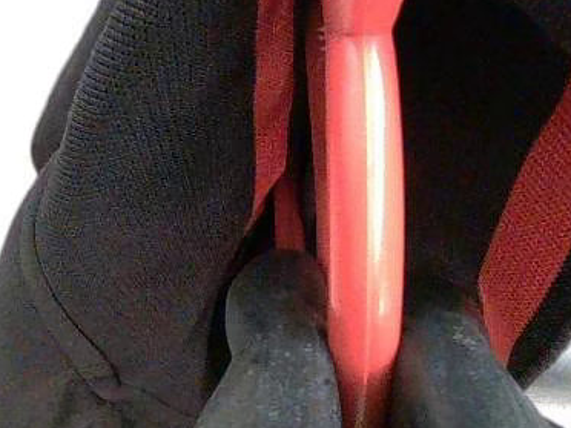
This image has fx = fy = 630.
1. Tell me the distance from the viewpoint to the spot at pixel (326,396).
about 6.4 centimetres
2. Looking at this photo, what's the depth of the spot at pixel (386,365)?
about 7.1 centimetres
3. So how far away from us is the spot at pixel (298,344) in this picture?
about 7.1 centimetres
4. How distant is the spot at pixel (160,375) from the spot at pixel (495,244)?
about 9.3 centimetres
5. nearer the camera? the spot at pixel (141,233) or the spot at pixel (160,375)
the spot at pixel (141,233)
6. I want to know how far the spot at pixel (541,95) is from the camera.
about 8.1 centimetres
